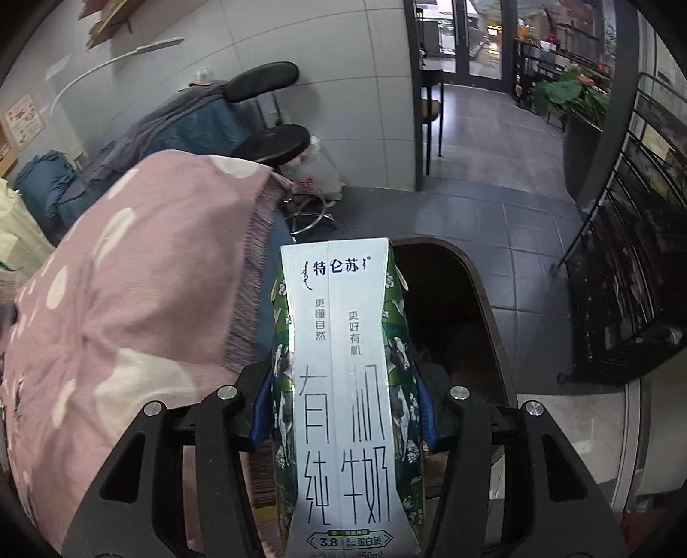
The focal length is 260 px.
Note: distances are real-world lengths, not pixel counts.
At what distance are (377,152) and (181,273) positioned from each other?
3.759 feet

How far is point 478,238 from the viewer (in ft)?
3.327

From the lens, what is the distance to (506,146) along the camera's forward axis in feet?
5.630

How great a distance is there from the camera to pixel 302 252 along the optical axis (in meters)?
0.105

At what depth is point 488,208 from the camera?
1.108 metres

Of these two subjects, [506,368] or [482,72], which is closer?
[506,368]

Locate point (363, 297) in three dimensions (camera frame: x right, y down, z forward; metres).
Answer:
(0.007, 0.007, 0.093)

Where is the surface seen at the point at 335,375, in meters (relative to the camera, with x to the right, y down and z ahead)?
(-0.003, 0.030, 0.079)

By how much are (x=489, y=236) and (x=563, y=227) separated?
481mm

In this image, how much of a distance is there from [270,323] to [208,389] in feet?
0.421

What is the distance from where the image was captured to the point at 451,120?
207.2 centimetres

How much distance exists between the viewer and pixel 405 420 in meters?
0.074

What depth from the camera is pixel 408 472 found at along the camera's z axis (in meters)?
0.065

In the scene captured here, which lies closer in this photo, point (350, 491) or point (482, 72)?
point (350, 491)

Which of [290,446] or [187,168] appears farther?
[187,168]

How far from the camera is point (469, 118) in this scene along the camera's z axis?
82.87 inches

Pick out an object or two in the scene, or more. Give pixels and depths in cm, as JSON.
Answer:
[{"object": "black stool", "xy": [271, 146], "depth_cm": 81.4}, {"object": "dark bin", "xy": [468, 318], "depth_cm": 33.3}, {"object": "table", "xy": [129, 275], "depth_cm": 14.6}]

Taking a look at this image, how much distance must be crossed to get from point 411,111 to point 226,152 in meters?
0.768
